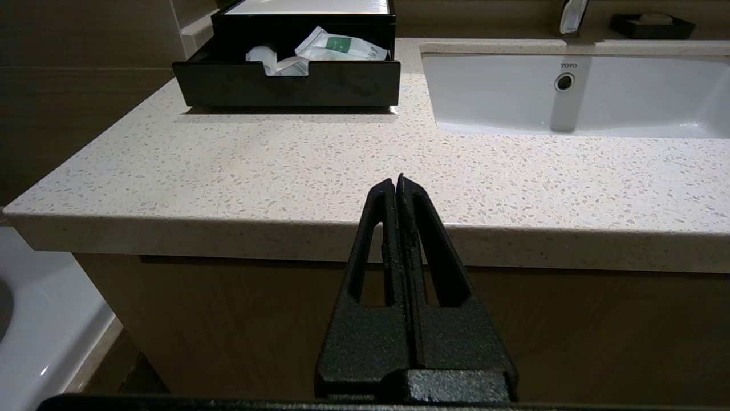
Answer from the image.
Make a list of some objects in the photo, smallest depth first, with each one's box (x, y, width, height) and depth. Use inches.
- black drawer box: [172, 0, 228, 107], 13.8 in
- white plastic packet: [246, 46, 62, 30], 15.0 in
- white plastic packet: [295, 26, 93, 35], 16.0 in
- white bathtub: [0, 227, 113, 184], 17.6 in
- black soap dish: [610, 14, 85, 25], 24.0 in
- soap bar: [630, 14, 43, 11], 24.2 in
- white sink: [423, 54, 307, 84], 24.4 in

